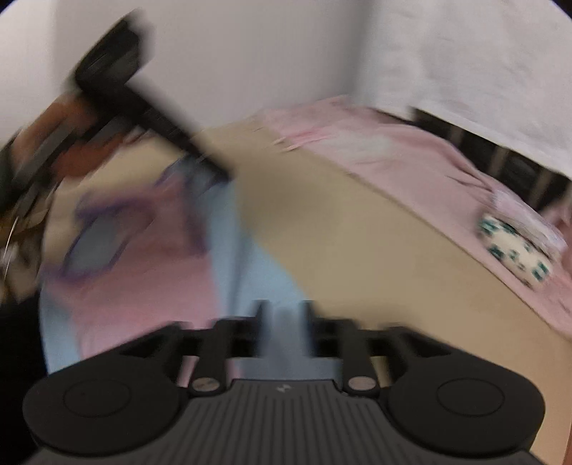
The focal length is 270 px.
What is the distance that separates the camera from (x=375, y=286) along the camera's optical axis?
0.266 meters

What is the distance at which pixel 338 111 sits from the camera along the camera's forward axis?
26.88 inches

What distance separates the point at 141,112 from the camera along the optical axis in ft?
0.562

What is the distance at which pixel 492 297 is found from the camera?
0.898ft

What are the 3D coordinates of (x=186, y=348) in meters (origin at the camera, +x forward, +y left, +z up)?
(0.081, 0.034, -0.036)

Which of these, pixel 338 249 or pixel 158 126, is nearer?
pixel 158 126

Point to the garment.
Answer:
(142, 286)

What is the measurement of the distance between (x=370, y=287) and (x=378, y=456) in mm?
240

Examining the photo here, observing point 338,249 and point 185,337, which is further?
point 338,249

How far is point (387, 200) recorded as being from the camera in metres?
0.411

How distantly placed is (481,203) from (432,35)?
1.365 feet

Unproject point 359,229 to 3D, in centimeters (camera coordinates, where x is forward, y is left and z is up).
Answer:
(33.9, -9.5, 1.8)

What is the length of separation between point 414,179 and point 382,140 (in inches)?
4.21

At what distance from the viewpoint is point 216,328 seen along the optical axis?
0.290 ft

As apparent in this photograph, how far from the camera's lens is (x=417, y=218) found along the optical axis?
0.382m

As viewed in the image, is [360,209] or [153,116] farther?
[360,209]

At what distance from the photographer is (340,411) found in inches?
1.86

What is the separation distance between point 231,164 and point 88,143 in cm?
26.6
